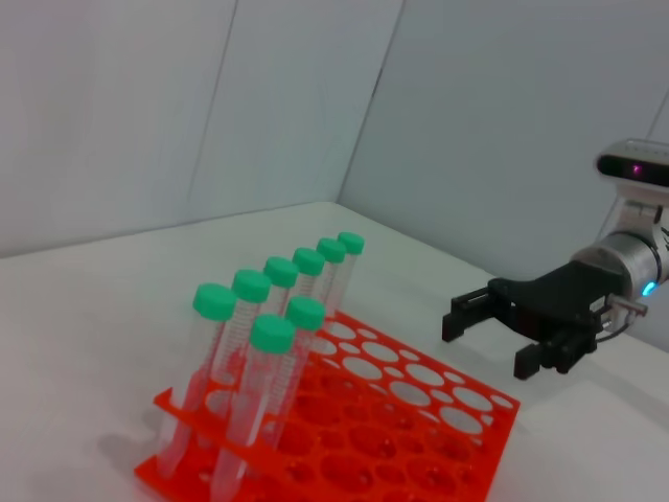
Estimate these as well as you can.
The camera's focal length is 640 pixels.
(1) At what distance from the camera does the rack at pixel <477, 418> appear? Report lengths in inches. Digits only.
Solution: 16.7
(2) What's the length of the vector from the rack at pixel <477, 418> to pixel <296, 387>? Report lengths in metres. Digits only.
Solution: 0.135
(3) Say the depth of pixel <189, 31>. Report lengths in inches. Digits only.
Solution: 24.1
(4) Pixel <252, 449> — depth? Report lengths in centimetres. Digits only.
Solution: 32.8
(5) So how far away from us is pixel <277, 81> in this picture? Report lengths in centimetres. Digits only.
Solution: 77.0
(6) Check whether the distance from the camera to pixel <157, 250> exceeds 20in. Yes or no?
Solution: Yes.
